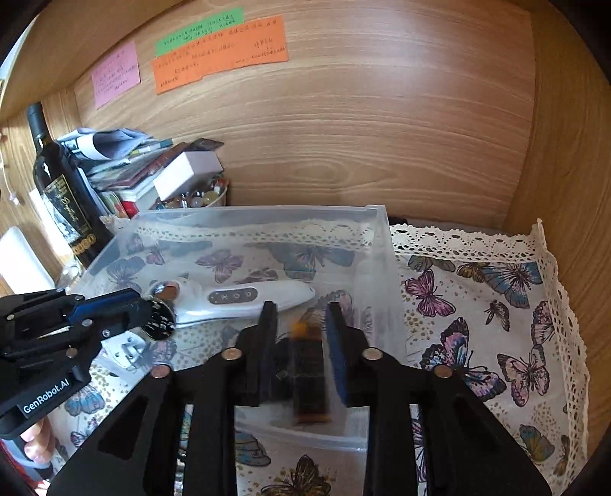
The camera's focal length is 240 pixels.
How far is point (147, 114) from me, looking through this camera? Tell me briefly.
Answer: Depth: 271 mm.
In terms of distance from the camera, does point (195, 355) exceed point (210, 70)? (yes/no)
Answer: no
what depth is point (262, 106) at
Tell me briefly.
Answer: About 248 mm.
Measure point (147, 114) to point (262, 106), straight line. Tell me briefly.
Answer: About 203 mm apart.
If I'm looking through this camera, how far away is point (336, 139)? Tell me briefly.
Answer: I'd say 259 mm.
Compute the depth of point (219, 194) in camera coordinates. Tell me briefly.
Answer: Maybe 284 mm.
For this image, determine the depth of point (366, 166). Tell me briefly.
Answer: The depth is 273 mm.
